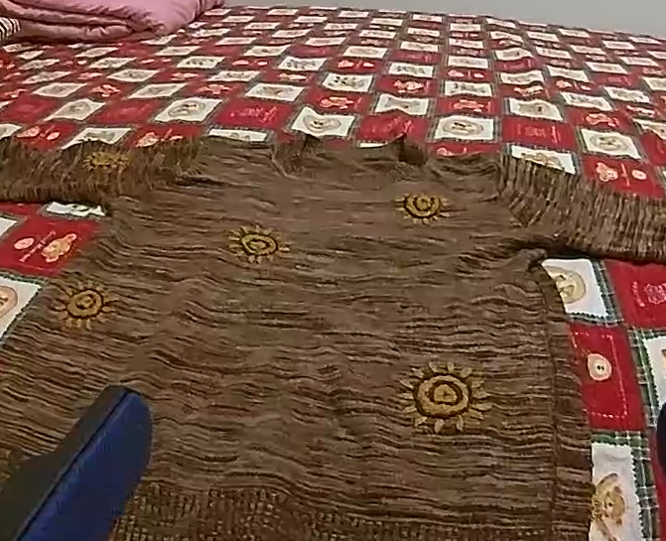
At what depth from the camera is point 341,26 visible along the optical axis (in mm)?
1352

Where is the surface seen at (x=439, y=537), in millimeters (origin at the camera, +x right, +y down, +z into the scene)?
(54, 145, 304)

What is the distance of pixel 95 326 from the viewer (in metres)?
0.426

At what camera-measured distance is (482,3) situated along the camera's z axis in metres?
2.207

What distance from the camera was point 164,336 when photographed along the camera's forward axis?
0.408 meters

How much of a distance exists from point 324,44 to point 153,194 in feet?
2.277

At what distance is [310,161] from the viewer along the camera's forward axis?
683 millimetres

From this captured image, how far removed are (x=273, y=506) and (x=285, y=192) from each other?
362 mm

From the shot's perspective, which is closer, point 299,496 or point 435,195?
point 299,496

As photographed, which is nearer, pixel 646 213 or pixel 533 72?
pixel 646 213

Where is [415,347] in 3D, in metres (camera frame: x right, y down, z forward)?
(0.055, 0.052, 0.405)

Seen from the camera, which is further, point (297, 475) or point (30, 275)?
point (30, 275)

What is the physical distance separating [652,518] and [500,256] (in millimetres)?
252

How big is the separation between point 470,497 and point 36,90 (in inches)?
36.68

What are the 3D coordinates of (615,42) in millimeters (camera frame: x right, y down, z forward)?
(699, -564, 1324)

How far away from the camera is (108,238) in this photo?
1.690ft

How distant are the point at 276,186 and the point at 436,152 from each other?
0.204 meters

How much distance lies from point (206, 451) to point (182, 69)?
84.6 cm

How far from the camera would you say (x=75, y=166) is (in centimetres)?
66.4

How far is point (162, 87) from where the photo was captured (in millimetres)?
922

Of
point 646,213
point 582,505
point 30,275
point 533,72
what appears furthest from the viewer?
point 533,72

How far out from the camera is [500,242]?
19.22 inches

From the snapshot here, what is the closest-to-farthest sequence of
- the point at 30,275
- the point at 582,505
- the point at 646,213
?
the point at 582,505, the point at 30,275, the point at 646,213
